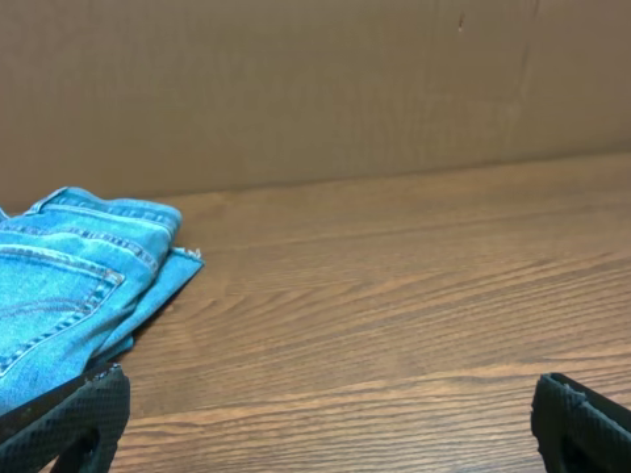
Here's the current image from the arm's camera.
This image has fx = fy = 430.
Input: What's the depth to the surface at x=569, y=415?
Output: 79 mm.
Input: which one is more distant the surface at x=456, y=63 or the surface at x=113, y=435
Output: The surface at x=456, y=63.
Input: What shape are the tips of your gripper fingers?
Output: They are elongated with blunt, rounded ends.
Input: How far is the surface at x=34, y=114 from where the picture was taken?
Output: 543 mm.
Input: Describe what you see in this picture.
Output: A bunched-up piece of blue denim lies on the left of a brown wood-grain surface in front of a plain brown backdrop, with two dark gripper fingers at the bottom corners.
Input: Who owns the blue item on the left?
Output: I can't tell who owns it from the photo.
